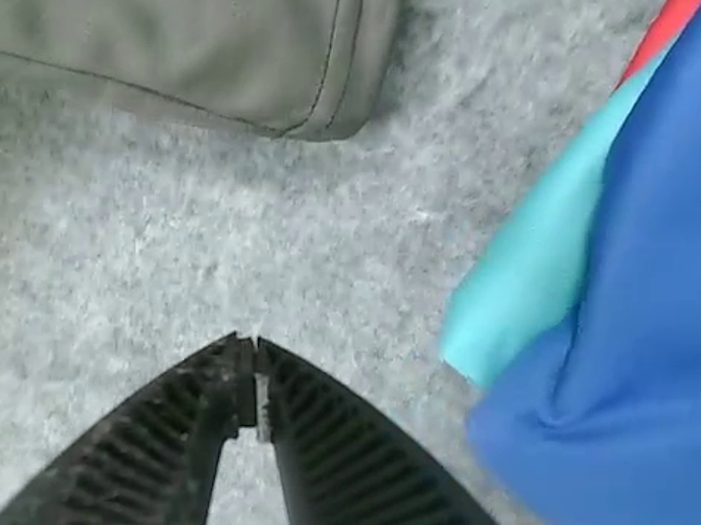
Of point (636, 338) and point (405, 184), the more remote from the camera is point (405, 184).
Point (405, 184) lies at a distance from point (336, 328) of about 55 mm.
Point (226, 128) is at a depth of 207 mm.
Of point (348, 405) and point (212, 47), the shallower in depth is point (348, 405).
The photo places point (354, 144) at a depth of 212 mm.
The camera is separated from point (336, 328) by 232 mm.
